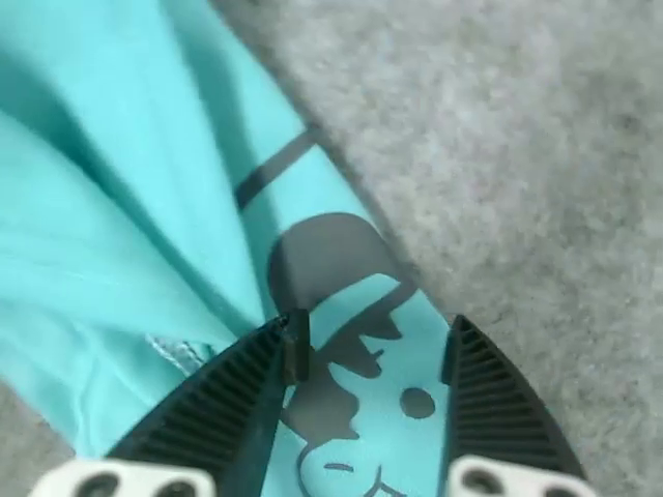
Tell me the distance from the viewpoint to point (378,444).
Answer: approximately 15.3 cm
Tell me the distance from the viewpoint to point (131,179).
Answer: approximately 11.9 cm
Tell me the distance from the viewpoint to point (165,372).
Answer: approximately 13.4 cm
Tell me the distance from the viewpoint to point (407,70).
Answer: approximately 12.7 cm
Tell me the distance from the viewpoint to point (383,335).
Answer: approximately 14.4 cm
